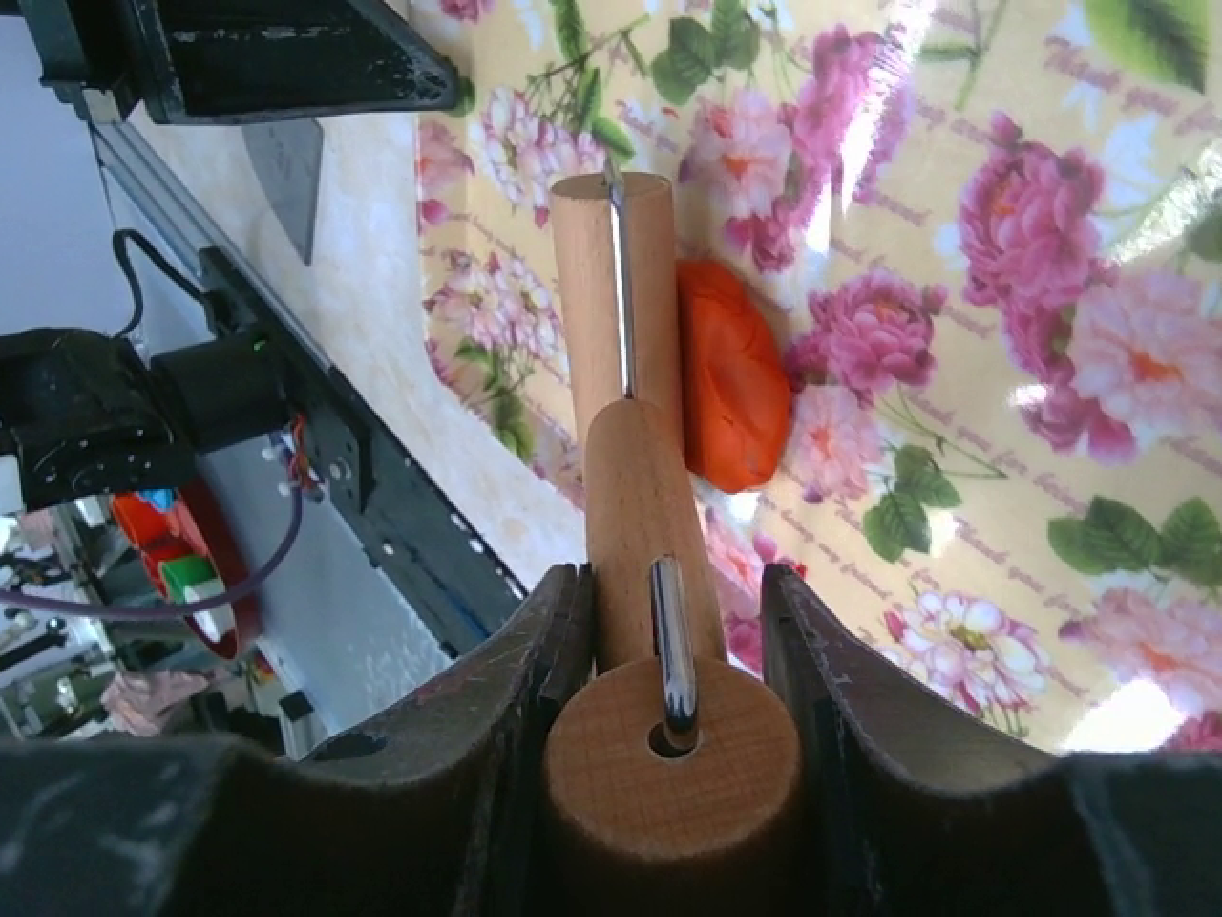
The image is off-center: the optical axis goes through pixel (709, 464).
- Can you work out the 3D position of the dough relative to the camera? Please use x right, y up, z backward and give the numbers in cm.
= (0.8, 2.4, -21.6)
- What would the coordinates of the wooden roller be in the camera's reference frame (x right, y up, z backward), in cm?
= (-2.2, 4.2, -19.7)
